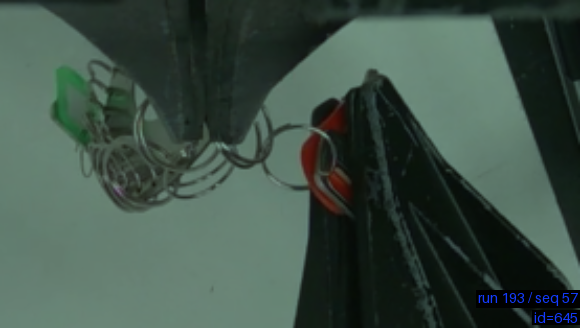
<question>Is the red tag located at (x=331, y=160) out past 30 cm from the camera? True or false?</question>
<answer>false</answer>
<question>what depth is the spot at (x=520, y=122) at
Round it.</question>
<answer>51 cm</answer>
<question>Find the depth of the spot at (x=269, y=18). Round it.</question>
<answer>8 cm</answer>
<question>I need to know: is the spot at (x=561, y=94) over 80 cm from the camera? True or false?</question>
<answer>false</answer>
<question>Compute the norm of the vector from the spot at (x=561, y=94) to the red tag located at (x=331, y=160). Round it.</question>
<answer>39 cm</answer>
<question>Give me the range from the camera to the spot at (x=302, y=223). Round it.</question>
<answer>51 cm</answer>
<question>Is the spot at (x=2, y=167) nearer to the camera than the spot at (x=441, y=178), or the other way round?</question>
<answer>the spot at (x=441, y=178)</answer>
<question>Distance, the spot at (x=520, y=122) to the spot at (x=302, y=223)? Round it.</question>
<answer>18 cm</answer>
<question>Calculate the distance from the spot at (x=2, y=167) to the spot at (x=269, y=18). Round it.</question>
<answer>37 cm</answer>
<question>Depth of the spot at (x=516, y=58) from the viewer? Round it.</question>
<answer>48 cm</answer>
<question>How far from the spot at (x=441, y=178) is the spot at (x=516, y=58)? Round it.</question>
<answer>33 cm</answer>
